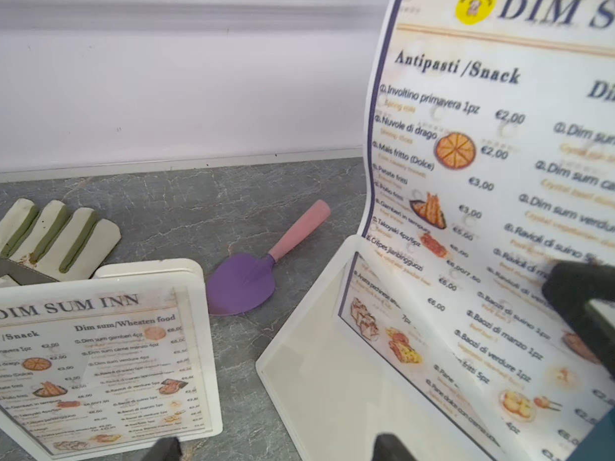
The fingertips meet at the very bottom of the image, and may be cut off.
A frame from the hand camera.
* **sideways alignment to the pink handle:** 60 mm to the right
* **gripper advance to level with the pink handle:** 374 mm
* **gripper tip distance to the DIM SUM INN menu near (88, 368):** 187 mm
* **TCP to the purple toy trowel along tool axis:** 307 mm
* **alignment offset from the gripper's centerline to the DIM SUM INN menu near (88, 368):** 126 mm to the left / 77 mm down
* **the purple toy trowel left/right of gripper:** left
